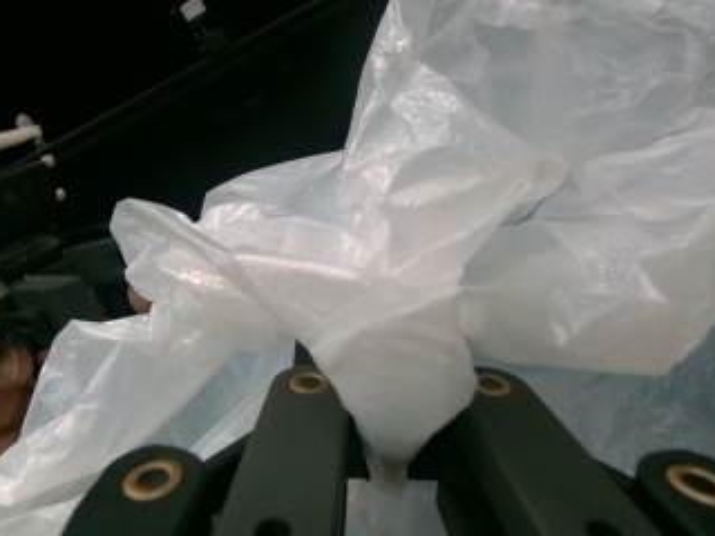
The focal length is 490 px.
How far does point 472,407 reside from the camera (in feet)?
0.234

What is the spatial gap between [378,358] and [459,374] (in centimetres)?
1.2

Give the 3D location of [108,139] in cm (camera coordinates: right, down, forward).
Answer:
(-43.7, -22.6, 81.8)

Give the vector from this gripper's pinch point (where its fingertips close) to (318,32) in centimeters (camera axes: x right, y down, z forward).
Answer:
(-7.5, -45.2, 79.8)

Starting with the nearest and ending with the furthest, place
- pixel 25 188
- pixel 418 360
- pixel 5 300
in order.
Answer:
pixel 418 360
pixel 5 300
pixel 25 188

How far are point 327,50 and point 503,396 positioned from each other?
0.970 m

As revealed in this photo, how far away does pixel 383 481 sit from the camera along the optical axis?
0.247 ft

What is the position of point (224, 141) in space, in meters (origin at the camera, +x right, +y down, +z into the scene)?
(-0.259, -0.245, 0.925)

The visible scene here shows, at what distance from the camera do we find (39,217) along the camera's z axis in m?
0.235

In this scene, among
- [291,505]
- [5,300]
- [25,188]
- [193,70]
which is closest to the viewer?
[291,505]

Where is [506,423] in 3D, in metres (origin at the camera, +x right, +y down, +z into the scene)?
(0.020, 0.021, 0.068)

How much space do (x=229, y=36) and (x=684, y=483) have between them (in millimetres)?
948

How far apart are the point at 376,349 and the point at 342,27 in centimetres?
97.8

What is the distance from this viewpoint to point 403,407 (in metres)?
0.071

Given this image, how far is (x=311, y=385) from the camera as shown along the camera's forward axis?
78 mm

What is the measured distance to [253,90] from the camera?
906 millimetres

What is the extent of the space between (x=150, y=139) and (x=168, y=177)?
0.256 ft

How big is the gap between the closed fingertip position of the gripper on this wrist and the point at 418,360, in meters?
0.042

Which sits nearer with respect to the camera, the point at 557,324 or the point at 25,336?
the point at 557,324

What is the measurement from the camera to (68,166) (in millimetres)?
807

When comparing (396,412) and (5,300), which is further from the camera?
(5,300)

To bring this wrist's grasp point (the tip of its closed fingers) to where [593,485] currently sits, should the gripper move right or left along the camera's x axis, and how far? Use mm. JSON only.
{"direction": "right", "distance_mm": 26}

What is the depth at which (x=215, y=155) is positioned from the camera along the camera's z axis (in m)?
0.929

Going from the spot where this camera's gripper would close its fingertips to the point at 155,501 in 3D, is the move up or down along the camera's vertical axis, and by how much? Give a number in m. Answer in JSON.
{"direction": "down", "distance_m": 0.019}

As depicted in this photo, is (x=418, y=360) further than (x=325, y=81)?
No

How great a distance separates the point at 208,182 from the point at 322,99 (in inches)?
11.18

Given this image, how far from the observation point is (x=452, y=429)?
7.2 centimetres
